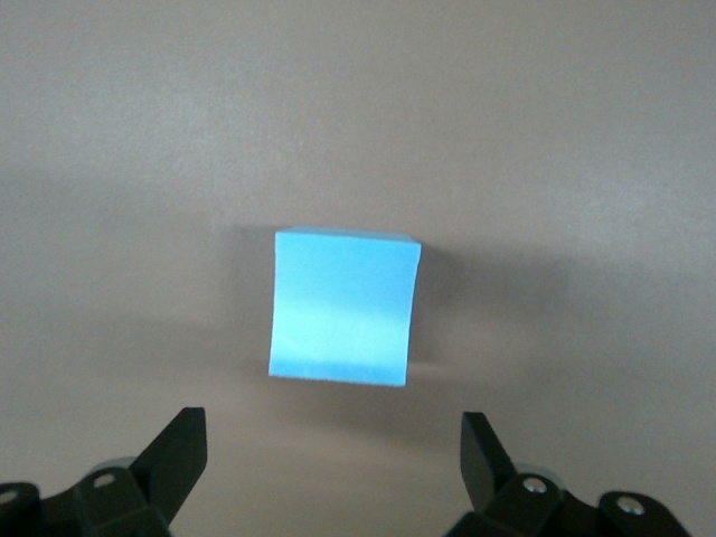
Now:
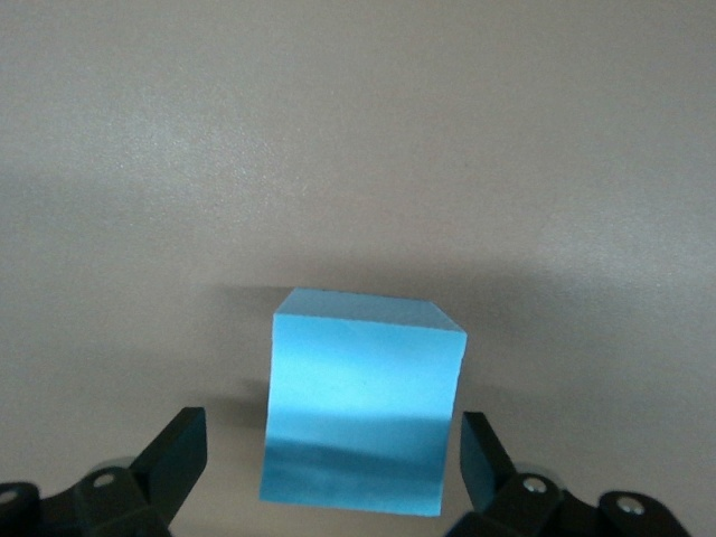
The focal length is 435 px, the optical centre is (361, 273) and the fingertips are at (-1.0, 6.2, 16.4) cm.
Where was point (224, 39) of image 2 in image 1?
[231, 23]
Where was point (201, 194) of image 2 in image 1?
[218, 151]
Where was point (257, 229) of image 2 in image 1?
[265, 179]
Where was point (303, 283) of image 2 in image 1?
[303, 222]
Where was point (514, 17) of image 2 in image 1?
out of view
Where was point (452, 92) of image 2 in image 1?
[421, 59]
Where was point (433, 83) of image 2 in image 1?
[405, 52]
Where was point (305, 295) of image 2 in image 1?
[304, 228]
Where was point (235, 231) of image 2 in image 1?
[246, 181]
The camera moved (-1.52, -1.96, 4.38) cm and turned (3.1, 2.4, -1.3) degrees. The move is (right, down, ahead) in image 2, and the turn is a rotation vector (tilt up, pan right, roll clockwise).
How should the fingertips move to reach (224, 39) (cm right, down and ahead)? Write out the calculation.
In image 1: (231, 23)
Lens distortion: small
Without the rotation = (231, 23) rotated by (-3.1, -2.4, 1.3) degrees = (220, 47)
Disparity in y = 47 - 39 = 8 px, too small to triangulate
Depth by eye ~ 17.8 cm
Right of the camera ~ -5.7 cm
Down from the camera ~ -9.7 cm
Offset = (right, down, depth) - fingertips = (-5.7, -9.7, 17.8) - (-1.0, 6.2, 16.4) = (-4.7, -15.9, 1.4) cm
Between the fingers? no
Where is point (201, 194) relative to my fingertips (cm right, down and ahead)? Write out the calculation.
In image 1: (218, 151)
Lens distortion: small
Without the rotation = (218, 151) rotated by (-3.1, -2.4, 1.3) degrees = (202, 171)
Disparity in y = 171 - 194 = -23 px
Pixels from centre = 171 - 273 = -102 px
Depth = (focal length * move down - pixels from centre * move ahead) / disparity = (435 * (-1.96) - (-102) * 4.38) / (-23) = (-852.6 - (-446.76)) / (-23) = -405.84 / (-23) = 17.6 cm
Right of the camera = (x - centre x) * depth / focal length = (201 - 361) * 17.6 / 435 = -6.5 cm
Down from the camera = (y - centre y) * depth / focal length = (194 - 273) * 17.6 / 435 = -3.2 cm
Offset = (right, down, depth) - fingertips = (-6.5, -3.2, 17.6) - (-1.0, 6.2, 16.4) = (-5.5, -9.4, 1.2) cm
Between the fingers? no
